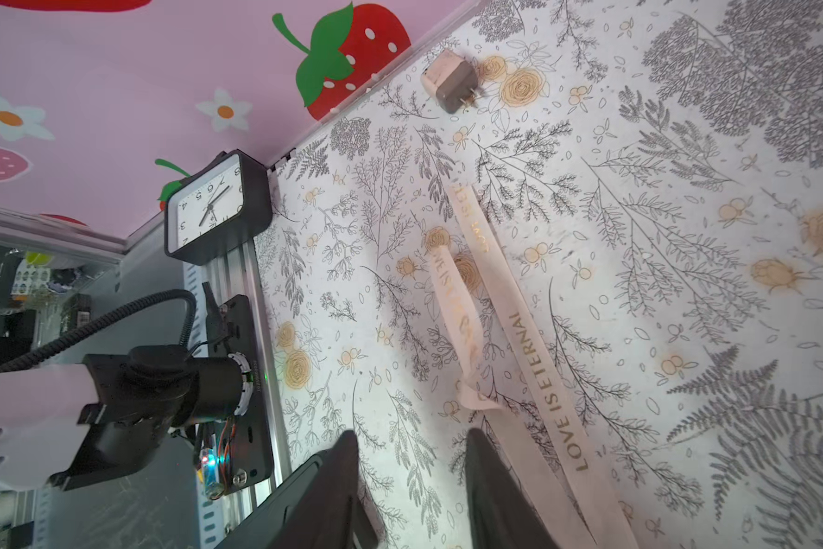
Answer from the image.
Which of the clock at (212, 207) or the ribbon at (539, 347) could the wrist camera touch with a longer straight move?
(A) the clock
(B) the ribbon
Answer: (A) the clock
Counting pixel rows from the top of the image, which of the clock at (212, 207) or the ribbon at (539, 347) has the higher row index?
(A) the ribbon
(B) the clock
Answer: (A) the ribbon
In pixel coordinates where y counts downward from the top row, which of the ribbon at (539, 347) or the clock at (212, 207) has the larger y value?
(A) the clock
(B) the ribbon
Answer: (B) the ribbon
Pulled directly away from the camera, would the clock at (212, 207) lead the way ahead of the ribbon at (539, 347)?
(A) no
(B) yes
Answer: (B) yes
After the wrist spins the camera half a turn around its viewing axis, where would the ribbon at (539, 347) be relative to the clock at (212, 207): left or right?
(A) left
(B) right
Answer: (A) left
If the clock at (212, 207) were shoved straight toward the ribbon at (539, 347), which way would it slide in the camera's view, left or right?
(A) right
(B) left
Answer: (A) right
